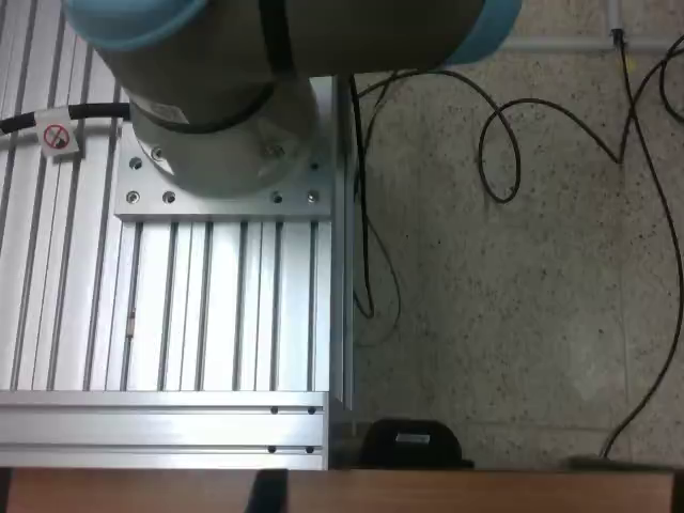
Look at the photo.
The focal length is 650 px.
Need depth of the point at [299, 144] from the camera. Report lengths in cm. 53.9 centimetres from the camera.
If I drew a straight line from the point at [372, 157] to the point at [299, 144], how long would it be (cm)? ~88.0 centimetres
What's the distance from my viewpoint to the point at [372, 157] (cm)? 140.4 centimetres.
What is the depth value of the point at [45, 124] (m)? About 0.560 metres from the camera.
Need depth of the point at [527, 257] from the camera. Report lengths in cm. About 133.6 centimetres.
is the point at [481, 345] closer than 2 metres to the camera yes
